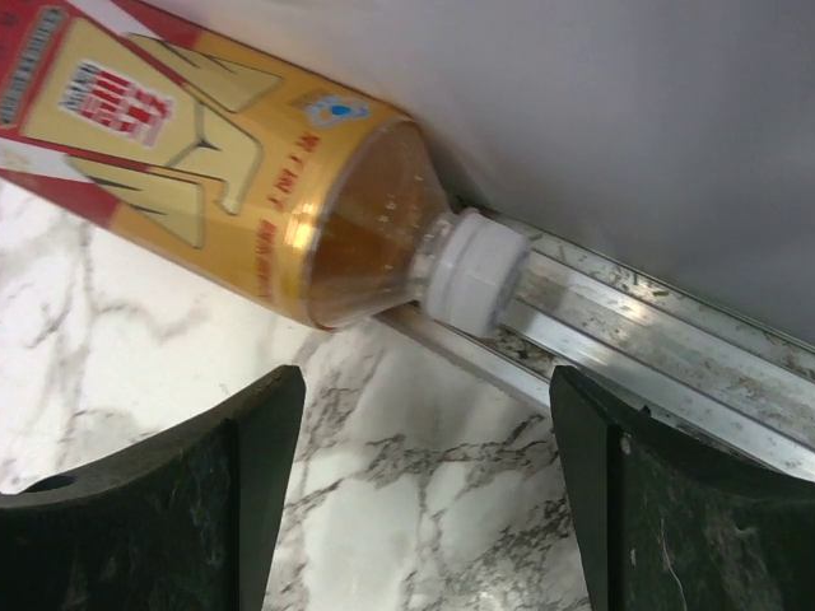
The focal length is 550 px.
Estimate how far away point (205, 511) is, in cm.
9.0
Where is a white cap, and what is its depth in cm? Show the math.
Pixel: (483, 255)
Endpoints: (453, 325), (499, 224)
Span in pixels = sqrt((499 - 453)^2 + (325 - 224)^2) = 111 px
Actual span: about 2.8 cm
Distance from the camera = focal length * actual span / span in pixels = 550 * 2.8 / 111 = 13.9 cm
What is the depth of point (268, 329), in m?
0.192
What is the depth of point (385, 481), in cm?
17.2
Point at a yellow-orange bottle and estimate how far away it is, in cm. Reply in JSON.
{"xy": [236, 162], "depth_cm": 13.2}
